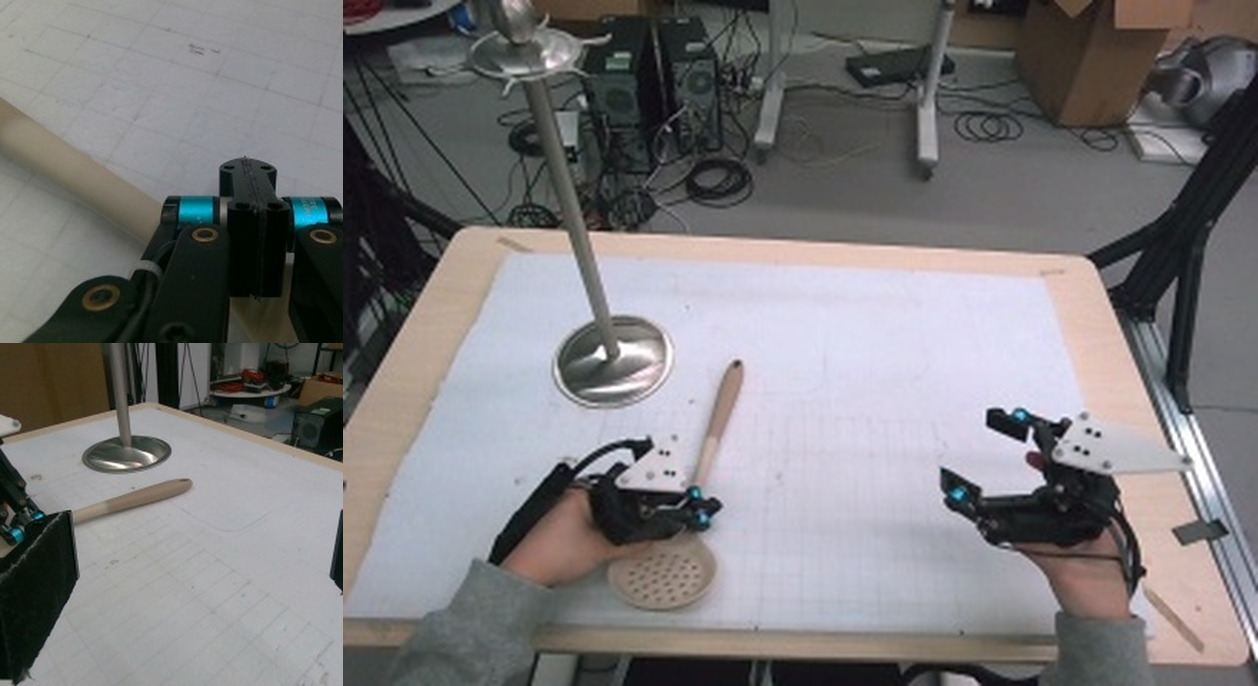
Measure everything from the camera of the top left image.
distance camera the handle @ x=19, y=135
=> approximately 12.1 cm
Distance between the handle @ x=19, y=135 and the surface at x=223, y=81 please
=> approximately 8.6 cm
What's the camera's distance to the surface at x=265, y=188?
=> approximately 7.9 cm
Which has the larger depth value, the surface at x=223, y=81 or the surface at x=33, y=303?
=> the surface at x=223, y=81
The surface at x=280, y=18 is how far from the camera?
=> approximately 15.6 cm
